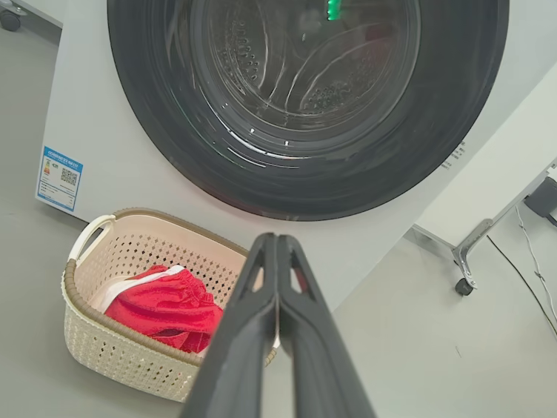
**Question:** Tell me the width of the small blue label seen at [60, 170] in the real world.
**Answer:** 2.6 inches.

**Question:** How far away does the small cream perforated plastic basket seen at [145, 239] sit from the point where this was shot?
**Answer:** 21.9 inches.

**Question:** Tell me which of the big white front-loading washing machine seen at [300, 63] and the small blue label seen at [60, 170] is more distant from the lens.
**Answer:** The small blue label.

